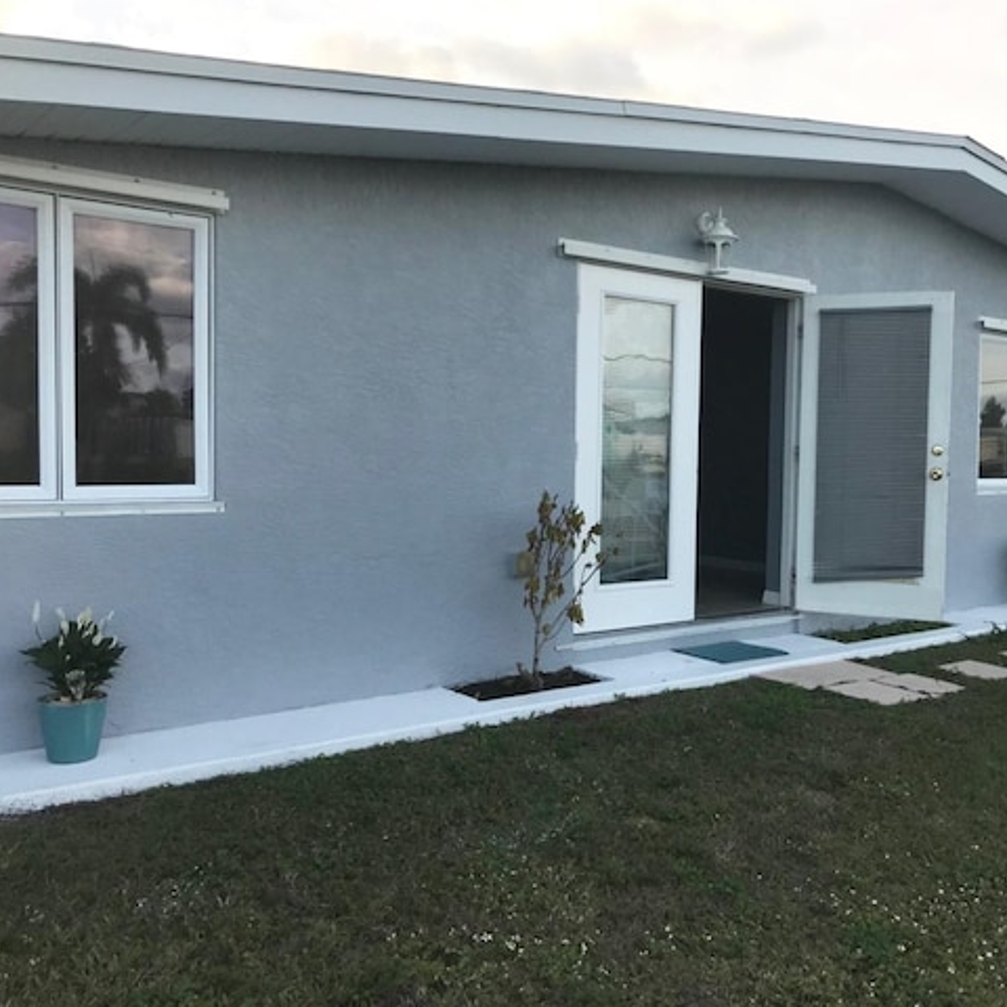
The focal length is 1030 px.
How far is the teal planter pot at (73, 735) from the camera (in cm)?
383.6
